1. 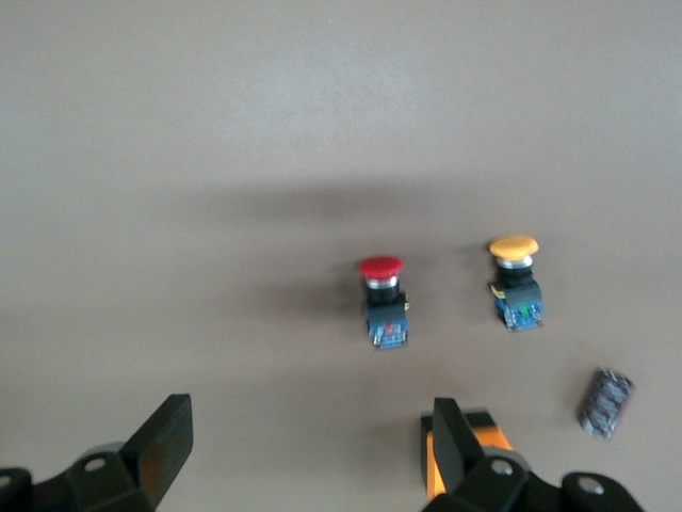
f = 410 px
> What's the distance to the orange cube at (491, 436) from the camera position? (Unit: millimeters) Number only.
388
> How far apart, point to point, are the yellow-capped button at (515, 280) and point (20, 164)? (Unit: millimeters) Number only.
435
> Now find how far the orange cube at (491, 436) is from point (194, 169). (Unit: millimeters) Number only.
364
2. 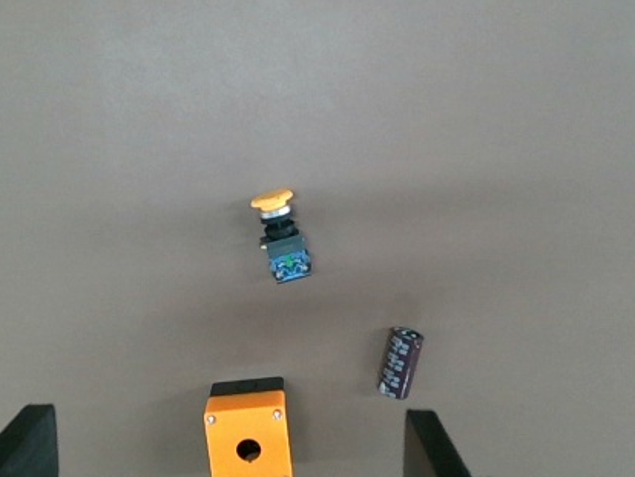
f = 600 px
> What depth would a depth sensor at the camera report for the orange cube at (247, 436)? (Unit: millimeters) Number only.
529
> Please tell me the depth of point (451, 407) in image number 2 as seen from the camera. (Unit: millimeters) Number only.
604
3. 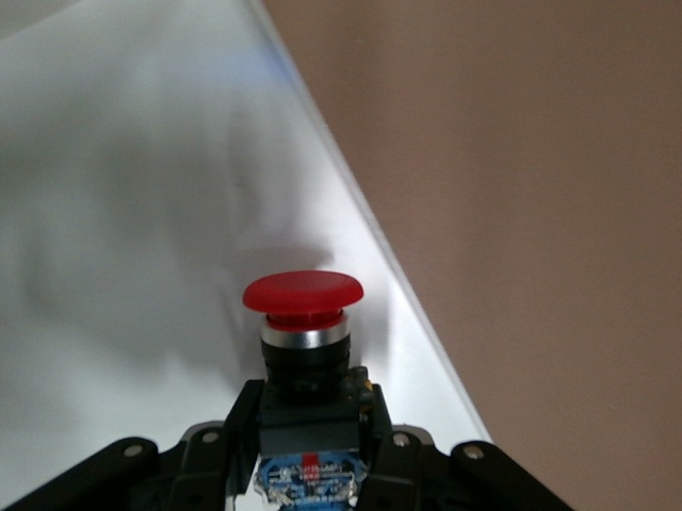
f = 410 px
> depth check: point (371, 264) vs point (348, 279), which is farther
point (371, 264)
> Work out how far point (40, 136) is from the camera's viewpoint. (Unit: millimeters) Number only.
153
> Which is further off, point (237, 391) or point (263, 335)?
point (237, 391)
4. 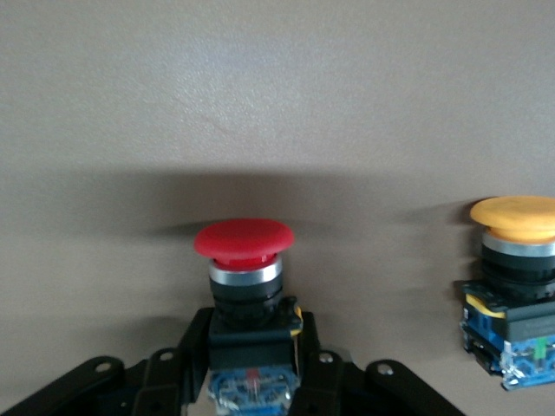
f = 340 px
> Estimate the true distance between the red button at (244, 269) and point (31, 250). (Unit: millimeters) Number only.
96
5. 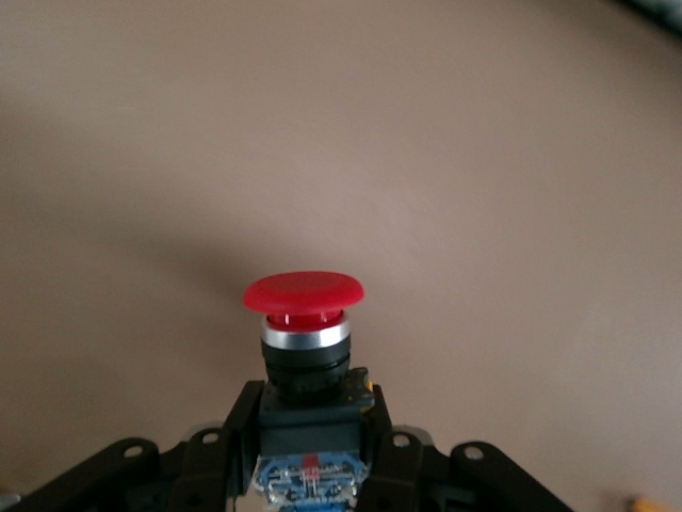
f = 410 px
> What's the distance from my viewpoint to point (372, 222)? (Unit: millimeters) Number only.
356
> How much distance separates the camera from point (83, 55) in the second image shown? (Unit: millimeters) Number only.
512
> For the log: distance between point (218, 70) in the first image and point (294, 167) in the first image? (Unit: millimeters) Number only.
97
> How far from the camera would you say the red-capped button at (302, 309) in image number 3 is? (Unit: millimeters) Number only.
130
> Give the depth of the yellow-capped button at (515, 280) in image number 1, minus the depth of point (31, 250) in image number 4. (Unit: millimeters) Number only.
217
